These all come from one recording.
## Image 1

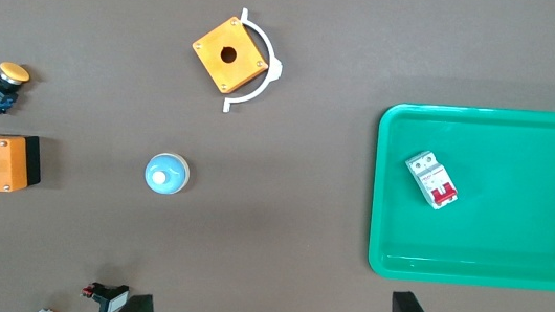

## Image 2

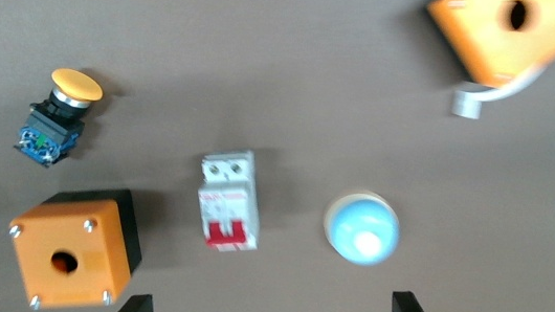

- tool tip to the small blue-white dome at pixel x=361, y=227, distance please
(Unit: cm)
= 18.9
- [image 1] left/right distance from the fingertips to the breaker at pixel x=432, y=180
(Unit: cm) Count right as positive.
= +19.5
